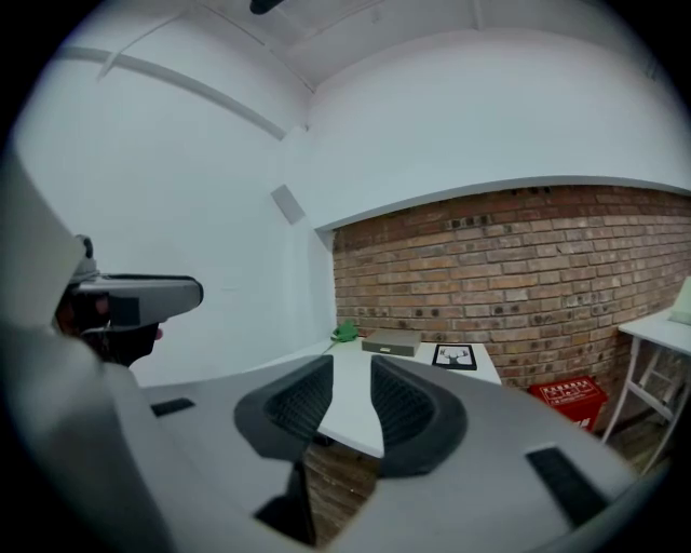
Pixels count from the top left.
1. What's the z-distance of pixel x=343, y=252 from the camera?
approximately 40.0 inches
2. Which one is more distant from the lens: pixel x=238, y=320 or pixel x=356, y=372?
pixel x=238, y=320
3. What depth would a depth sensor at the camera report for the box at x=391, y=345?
approximately 24.8 inches
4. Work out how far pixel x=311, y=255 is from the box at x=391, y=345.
approximately 25.0 inches
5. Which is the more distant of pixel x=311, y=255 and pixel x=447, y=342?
pixel x=311, y=255
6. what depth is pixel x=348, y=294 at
approximately 38.5 inches
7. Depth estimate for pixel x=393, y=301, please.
approximately 32.6 inches
